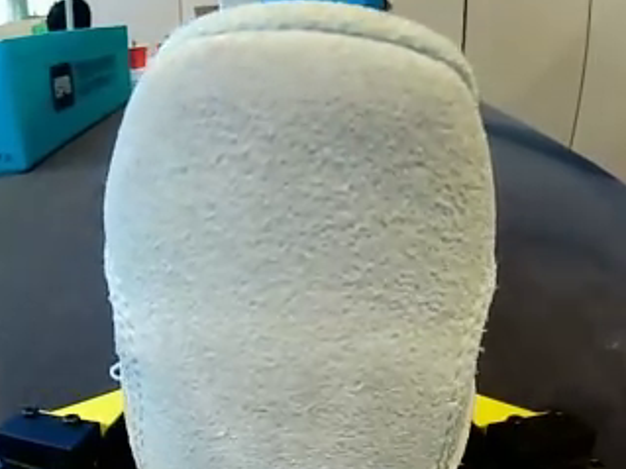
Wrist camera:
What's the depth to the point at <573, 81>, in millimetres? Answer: 1972 mm.
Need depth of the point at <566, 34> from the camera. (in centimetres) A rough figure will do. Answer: 184 cm.
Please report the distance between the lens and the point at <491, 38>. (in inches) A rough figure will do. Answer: 76 in.
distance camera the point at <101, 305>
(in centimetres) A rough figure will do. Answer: 18 cm.
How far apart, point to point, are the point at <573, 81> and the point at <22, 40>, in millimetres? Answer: 2573 mm.
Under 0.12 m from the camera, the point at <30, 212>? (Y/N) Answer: N.
